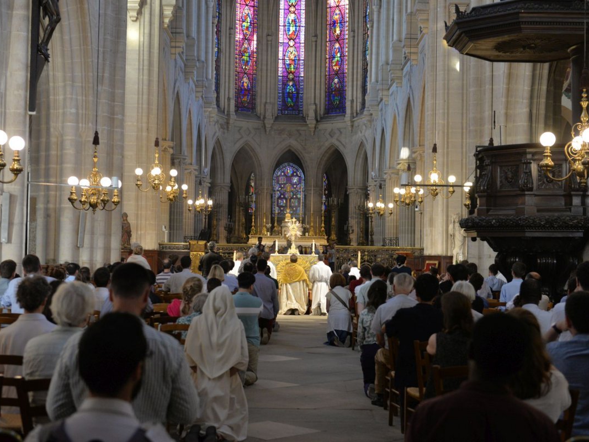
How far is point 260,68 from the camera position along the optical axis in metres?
50.1

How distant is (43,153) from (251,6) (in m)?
33.5

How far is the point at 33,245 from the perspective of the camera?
60.4ft

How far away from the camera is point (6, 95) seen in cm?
1324

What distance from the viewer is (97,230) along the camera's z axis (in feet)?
63.2

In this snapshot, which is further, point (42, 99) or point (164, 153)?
point (164, 153)

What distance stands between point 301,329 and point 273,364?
546 centimetres

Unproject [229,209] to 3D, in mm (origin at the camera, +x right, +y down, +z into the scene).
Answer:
(-3976, -696, 50699)

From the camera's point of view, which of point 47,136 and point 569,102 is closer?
point 47,136

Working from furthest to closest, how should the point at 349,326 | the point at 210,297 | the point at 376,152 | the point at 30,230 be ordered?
the point at 376,152
the point at 30,230
the point at 349,326
the point at 210,297

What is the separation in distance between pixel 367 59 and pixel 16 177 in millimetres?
37181

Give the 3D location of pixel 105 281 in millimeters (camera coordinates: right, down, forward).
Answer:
(-1998, 640, 8709)

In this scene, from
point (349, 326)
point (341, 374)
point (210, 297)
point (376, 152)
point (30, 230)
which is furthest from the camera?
point (376, 152)

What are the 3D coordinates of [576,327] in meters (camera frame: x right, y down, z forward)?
(1.56, 0.59, 4.57)

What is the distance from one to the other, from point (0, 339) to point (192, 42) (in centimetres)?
3167

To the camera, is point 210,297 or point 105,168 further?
point 105,168

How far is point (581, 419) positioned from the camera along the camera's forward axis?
4.50m

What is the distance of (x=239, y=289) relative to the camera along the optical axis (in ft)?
31.7

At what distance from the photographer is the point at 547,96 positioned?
16.6 metres

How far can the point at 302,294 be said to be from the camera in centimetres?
2142

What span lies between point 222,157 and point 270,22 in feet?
30.0

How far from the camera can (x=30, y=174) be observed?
724 inches

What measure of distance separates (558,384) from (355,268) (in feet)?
51.5
